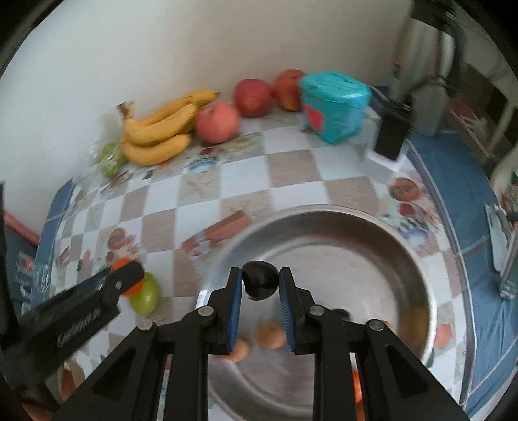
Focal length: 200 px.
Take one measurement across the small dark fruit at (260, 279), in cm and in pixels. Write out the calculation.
True size ≈ 2.8 cm
Edges: (260, 260), (260, 300)
Apparent size = 300 - 260 = 40 px
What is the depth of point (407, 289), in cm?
14.8
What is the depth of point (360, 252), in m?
0.186
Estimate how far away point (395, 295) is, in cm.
15.8
